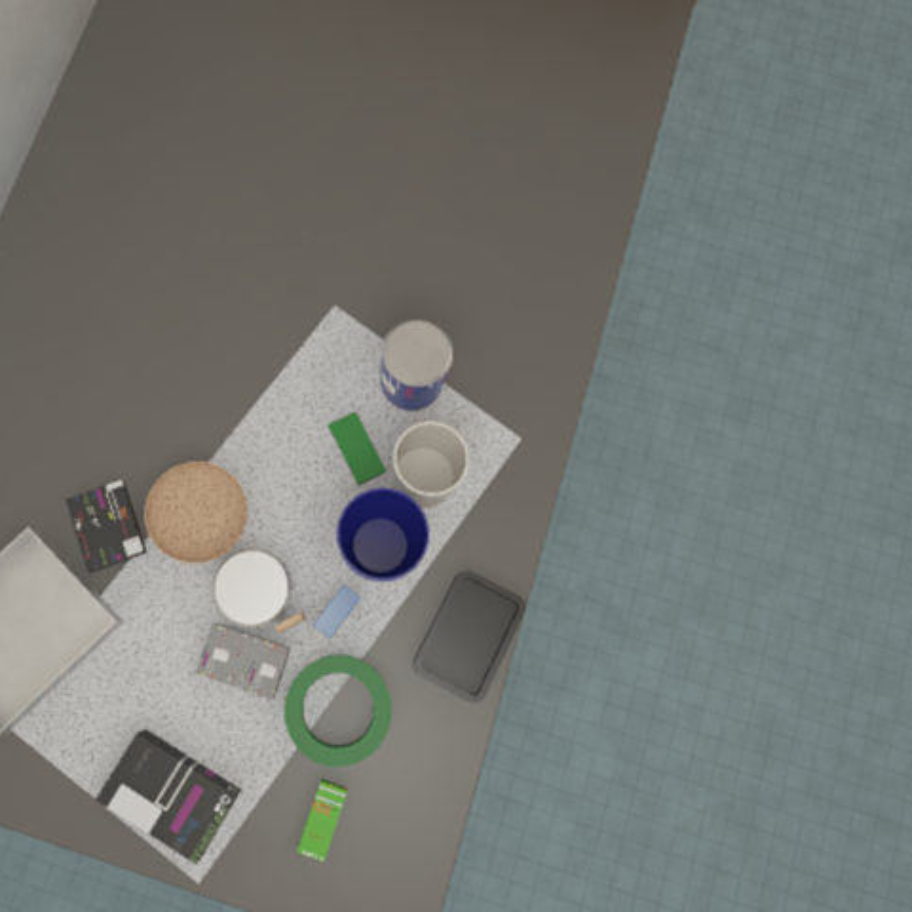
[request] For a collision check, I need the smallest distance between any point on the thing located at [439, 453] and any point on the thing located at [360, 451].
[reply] roughly 0.7 centimetres
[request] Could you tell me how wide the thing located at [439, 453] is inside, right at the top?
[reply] roughly 7.2 centimetres
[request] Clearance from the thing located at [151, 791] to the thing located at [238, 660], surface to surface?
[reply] roughly 7.8 centimetres
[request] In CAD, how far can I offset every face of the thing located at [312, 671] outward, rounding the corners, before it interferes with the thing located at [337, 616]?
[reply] roughly 1.7 centimetres
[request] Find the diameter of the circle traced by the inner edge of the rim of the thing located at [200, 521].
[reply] roughly 10.9 centimetres
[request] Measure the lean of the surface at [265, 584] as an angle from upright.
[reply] roughly 90 degrees
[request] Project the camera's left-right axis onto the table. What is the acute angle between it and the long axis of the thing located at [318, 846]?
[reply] roughly 72 degrees
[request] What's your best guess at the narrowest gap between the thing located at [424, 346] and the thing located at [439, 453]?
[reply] roughly 3.9 centimetres
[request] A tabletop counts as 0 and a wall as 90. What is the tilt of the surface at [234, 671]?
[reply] roughly 0 degrees
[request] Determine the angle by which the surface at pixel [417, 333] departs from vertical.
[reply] roughly 90 degrees
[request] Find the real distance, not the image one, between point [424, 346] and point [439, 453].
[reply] roughly 14.3 centimetres
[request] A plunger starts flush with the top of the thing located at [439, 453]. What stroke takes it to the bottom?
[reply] roughly 10.7 centimetres
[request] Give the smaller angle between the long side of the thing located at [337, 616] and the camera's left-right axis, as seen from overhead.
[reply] roughly 54 degrees
